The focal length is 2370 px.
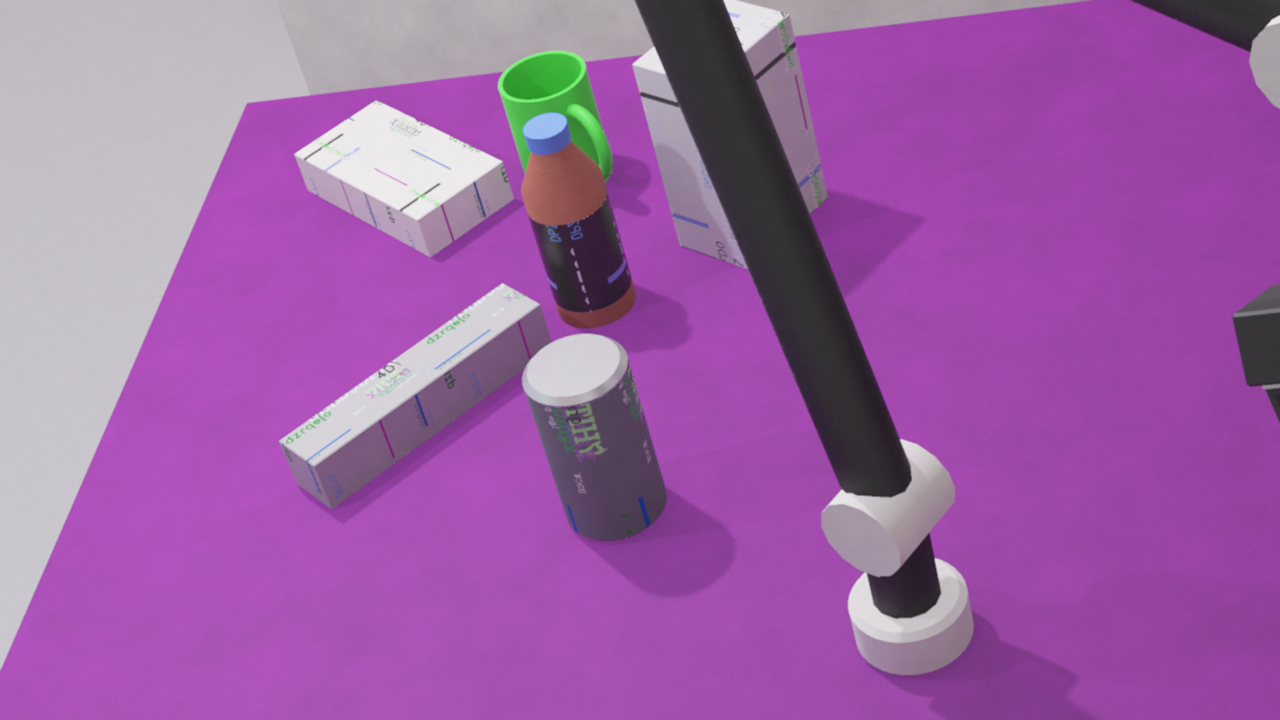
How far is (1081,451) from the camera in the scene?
1.459 meters

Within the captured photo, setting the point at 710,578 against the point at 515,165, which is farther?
the point at 515,165

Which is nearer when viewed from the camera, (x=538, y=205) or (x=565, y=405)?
(x=565, y=405)

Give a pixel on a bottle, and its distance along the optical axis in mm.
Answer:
(574, 227), 1608 mm

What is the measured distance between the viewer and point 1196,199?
5.330 feet

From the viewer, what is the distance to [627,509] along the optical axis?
4.825 ft

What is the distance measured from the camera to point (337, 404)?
1.593 m

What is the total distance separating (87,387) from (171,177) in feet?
1.461

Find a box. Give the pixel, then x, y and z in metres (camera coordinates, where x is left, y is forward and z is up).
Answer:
[415,395], at (0.150, 1.585, -0.024)

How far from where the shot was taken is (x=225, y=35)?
3559 millimetres

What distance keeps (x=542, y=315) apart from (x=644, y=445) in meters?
0.206

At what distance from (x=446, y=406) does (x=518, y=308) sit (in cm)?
8.6

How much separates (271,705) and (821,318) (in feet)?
1.484

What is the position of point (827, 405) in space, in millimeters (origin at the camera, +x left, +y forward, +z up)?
(-99, 1251, -24)

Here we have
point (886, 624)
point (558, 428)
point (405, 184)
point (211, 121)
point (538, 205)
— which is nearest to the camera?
point (886, 624)

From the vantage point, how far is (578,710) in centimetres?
138.5

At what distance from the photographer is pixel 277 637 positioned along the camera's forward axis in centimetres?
149.0

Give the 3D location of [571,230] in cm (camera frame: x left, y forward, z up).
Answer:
(4.7, 160.9, 8.8)

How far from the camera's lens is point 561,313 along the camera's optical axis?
65.77 inches
